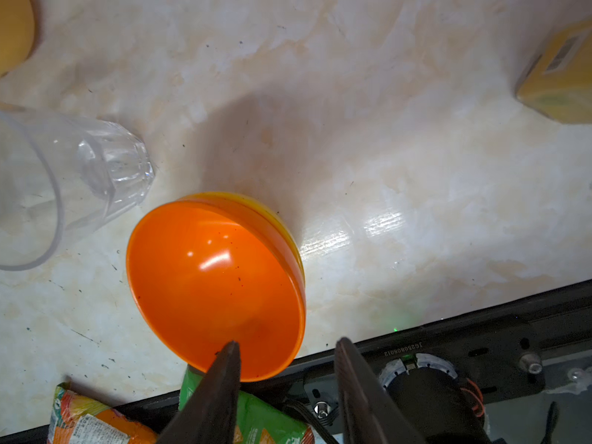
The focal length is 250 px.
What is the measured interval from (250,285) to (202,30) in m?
0.176

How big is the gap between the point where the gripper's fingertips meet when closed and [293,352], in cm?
4.7

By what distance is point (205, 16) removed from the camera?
0.544 ft

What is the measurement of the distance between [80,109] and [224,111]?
120 millimetres

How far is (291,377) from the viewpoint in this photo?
255 mm

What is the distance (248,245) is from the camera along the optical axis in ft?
0.608

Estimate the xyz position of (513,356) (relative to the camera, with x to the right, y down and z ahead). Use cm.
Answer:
(17.8, 10.3, 21.6)

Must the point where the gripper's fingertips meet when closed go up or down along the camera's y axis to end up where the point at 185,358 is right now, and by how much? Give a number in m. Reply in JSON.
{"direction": "down", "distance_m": 0.039}

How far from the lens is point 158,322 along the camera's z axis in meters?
0.167

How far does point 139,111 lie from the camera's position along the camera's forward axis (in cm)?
18.8

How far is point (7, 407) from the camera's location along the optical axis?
1.002 feet

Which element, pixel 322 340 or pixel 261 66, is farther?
pixel 322 340

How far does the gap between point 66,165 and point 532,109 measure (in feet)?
0.937

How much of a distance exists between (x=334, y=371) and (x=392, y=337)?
61mm

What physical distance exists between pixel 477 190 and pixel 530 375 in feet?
0.509

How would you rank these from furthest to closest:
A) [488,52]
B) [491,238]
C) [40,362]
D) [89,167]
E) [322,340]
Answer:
[40,362] → [322,340] → [491,238] → [488,52] → [89,167]

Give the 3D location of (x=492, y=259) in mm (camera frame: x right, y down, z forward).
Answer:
(156, 27, 206)

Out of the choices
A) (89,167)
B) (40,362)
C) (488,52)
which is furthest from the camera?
(40,362)

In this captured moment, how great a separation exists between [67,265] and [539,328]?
42.7 centimetres

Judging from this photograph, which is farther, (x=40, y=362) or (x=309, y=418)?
(x=40, y=362)

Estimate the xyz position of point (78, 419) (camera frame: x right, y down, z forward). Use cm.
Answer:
(-23.1, 19.6, 26.4)

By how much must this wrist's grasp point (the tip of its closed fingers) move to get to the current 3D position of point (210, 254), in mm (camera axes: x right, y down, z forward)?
(-61, -24, 92)

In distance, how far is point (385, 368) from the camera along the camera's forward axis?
23.1 centimetres

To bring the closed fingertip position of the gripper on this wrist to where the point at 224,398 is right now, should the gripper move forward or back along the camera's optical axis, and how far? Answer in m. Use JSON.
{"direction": "back", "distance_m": 0.022}

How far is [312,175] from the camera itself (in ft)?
0.639

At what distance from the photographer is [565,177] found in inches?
7.25

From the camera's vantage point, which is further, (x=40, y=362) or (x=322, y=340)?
(x=40, y=362)
